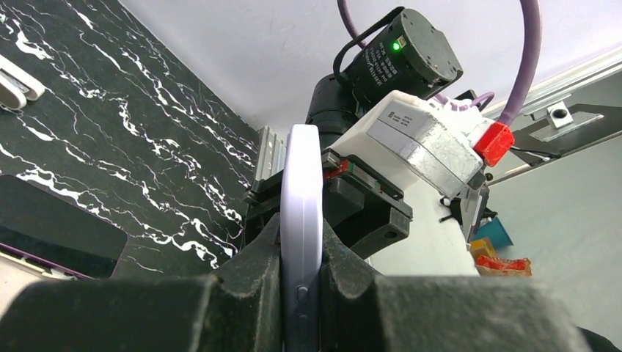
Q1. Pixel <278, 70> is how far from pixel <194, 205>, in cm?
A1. roughly 37.8 centimeters

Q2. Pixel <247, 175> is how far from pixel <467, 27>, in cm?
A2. roughly 56.1 centimeters

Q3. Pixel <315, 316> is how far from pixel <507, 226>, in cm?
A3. roughly 333.3 centimeters

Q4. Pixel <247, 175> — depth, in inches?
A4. roughly 27.5 inches

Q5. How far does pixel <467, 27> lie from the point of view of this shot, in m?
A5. roughly 0.655 meters

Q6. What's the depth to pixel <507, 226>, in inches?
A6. roughly 112.3 inches

